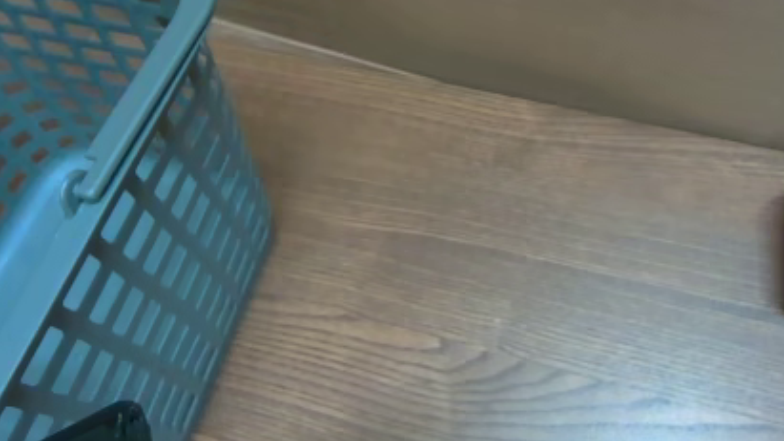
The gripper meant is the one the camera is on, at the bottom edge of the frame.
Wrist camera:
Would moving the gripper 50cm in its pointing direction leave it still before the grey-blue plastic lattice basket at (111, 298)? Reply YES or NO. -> NO
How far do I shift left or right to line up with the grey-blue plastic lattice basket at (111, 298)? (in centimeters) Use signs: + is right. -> -18.5
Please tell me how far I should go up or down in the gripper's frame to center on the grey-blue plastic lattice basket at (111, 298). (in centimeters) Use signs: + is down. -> 10.6
